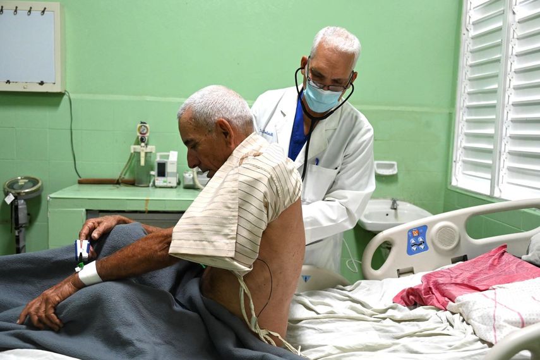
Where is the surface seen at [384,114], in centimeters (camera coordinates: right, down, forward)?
(83, -48, 329)

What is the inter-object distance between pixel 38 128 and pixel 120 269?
227 centimetres

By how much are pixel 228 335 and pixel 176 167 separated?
1994 mm

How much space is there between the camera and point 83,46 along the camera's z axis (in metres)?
3.04

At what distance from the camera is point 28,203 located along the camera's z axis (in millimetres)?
3104

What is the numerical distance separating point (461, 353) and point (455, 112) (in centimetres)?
236

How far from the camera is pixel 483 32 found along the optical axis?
9.64ft

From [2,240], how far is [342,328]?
104 inches

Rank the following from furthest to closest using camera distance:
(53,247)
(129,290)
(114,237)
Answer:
(53,247) → (114,237) → (129,290)

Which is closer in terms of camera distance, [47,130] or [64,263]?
[64,263]

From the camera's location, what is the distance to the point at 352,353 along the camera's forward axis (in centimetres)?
131

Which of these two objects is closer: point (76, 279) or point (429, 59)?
point (76, 279)

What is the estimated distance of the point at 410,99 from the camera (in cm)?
332

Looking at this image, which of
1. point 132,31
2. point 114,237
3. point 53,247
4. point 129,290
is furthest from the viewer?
point 132,31

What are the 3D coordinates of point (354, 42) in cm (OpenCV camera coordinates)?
(32, -53, 175)

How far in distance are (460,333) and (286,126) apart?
1.07m

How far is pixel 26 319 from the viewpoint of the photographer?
123cm

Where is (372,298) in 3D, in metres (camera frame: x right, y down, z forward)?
(0.40, 0.46, 1.78)

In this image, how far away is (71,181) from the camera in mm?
3125

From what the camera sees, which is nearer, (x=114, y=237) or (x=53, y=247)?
(x=114, y=237)

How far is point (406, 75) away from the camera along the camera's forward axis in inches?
130

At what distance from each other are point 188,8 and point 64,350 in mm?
2512

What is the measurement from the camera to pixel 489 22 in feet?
9.53
